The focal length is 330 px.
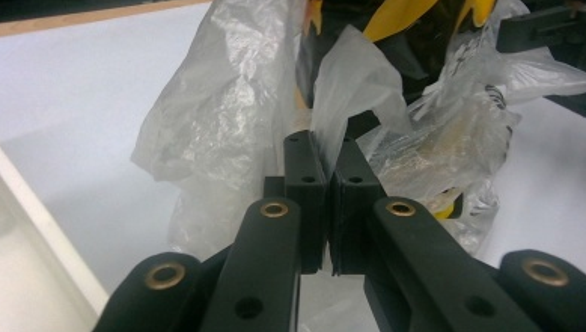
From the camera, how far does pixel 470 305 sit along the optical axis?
0.051 meters

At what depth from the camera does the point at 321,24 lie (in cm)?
11.7

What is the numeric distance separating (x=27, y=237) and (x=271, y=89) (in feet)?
0.496

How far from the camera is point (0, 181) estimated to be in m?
0.109

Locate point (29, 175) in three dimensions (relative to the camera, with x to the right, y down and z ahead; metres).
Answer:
(-0.157, 0.006, 0.193)

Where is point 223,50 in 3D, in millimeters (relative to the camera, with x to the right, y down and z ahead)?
(-27, -45, 128)

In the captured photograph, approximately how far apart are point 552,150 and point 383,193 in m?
0.339

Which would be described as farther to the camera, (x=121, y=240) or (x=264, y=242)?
(x=121, y=240)

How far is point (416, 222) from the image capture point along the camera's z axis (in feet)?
0.232

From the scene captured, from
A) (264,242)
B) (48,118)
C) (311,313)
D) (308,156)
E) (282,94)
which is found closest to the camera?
(264,242)

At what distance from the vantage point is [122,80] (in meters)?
0.271

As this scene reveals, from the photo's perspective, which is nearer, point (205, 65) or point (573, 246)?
point (205, 65)

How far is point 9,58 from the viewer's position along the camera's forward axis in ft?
0.863

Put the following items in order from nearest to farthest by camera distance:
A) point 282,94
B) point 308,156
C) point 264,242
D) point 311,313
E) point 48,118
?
point 264,242 < point 308,156 < point 282,94 < point 311,313 < point 48,118

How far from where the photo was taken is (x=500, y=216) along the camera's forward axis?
0.813ft

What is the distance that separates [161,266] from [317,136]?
6.5 cm

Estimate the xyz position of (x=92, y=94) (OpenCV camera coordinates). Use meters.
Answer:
(-0.156, -0.056, 0.253)

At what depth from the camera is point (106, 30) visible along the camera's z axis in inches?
12.58

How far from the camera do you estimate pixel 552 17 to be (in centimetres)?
21.2

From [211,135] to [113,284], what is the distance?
0.099m

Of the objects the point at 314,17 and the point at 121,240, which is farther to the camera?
the point at 121,240

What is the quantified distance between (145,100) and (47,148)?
7.7 centimetres
